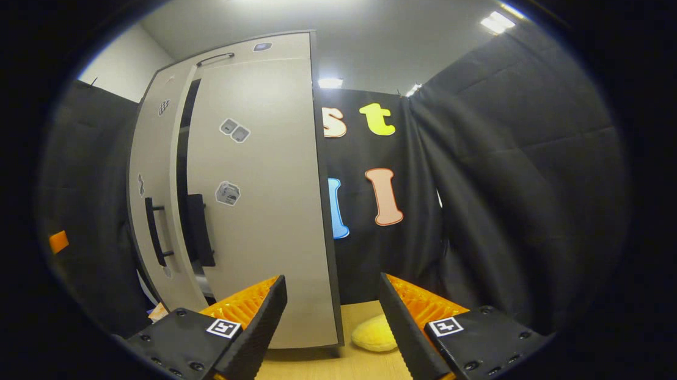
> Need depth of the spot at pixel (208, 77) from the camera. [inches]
Around 11.7in.
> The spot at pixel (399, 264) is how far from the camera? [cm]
I'd say 92.4cm.
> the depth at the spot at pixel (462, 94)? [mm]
710mm or so.
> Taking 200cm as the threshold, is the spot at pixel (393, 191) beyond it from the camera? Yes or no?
No.
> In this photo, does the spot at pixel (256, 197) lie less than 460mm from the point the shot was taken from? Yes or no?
Yes.
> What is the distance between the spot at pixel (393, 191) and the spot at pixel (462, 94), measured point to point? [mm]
roughly 692mm
